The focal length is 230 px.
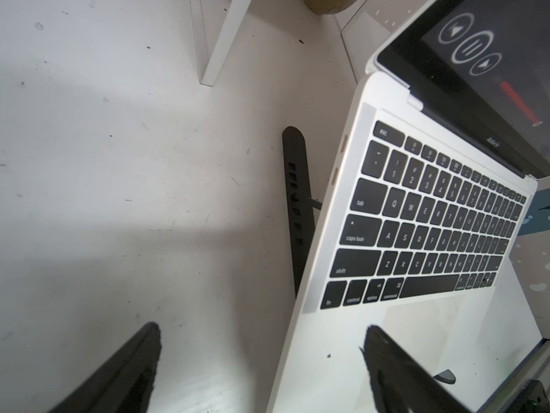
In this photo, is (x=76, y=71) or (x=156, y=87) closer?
(x=76, y=71)

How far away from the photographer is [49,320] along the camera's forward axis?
0.116 m

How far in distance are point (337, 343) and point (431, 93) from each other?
0.484 ft

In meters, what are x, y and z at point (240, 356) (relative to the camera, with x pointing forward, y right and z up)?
(0.164, -0.024, -0.097)

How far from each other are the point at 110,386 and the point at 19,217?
0.116m

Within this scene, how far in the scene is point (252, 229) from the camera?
7.87 inches

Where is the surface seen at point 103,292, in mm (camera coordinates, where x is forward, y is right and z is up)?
(131, -99, -46)

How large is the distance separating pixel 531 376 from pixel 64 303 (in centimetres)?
63.7

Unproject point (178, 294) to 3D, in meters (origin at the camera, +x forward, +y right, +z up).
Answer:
(0.153, -0.064, -0.054)

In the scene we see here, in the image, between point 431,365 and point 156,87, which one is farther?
point 431,365

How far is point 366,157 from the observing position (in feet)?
0.400

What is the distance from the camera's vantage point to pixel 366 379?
18.1cm

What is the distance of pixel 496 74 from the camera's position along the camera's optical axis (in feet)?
0.410

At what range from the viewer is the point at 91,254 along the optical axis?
0.436ft

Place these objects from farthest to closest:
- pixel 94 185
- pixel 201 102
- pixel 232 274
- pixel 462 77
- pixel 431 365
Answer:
pixel 431 365 → pixel 201 102 → pixel 232 274 → pixel 94 185 → pixel 462 77

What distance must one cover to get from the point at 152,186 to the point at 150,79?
0.293 ft

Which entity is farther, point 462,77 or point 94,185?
point 94,185

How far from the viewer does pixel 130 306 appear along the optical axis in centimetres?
13.7

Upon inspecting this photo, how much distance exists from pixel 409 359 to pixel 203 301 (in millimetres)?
125

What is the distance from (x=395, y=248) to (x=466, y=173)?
81 millimetres

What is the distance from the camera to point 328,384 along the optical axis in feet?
0.512

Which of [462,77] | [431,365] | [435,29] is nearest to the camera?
[435,29]

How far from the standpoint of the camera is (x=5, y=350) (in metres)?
0.105
